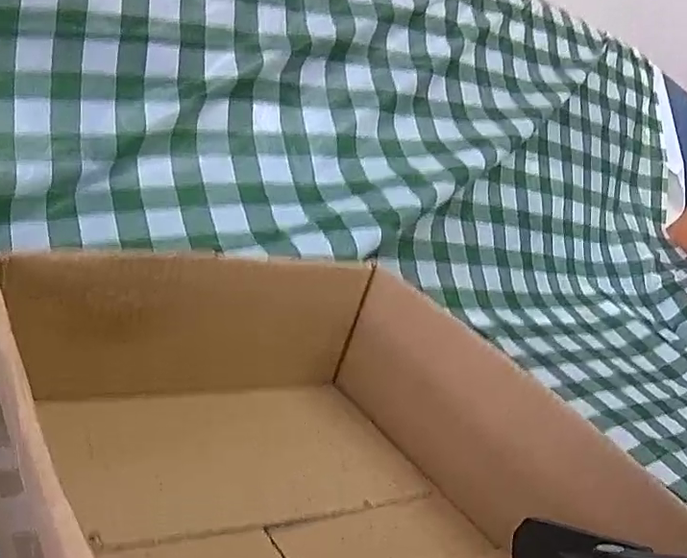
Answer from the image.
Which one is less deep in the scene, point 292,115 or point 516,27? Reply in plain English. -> Point 292,115 is closer to the camera.
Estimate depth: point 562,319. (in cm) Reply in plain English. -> It's 95.9 centimetres away.
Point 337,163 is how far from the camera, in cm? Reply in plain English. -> Its depth is about 76.0 centimetres.
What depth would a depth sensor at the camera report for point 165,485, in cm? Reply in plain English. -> About 38.6 centimetres from the camera.
